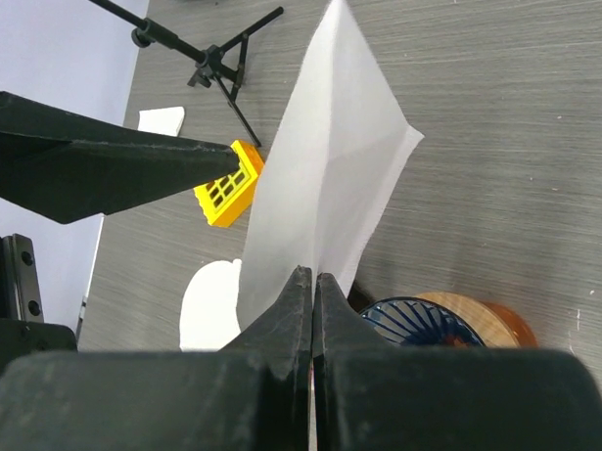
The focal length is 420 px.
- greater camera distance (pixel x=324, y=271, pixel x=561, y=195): Pixel x=561, y=195
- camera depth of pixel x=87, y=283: 83.3 centimetres
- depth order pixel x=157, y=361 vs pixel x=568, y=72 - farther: Pixel x=568, y=72
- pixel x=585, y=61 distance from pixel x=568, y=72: 1.6 centimetres
